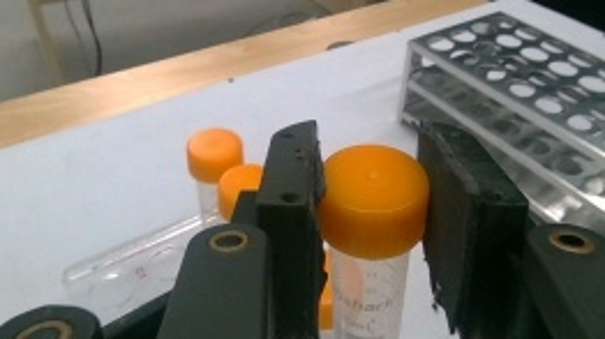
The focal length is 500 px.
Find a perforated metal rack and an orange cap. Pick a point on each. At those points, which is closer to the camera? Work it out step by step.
Perforated metal rack: at (596, 139), depth ~ 27.7 cm
Orange cap: at (215, 155), depth ~ 18.1 cm
Comparison: 18.1 < 27.7
Answer: orange cap
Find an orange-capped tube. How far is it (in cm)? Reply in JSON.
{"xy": [375, 199], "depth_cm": 9.3}
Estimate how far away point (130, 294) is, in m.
0.27
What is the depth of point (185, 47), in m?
1.84
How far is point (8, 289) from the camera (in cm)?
27.3
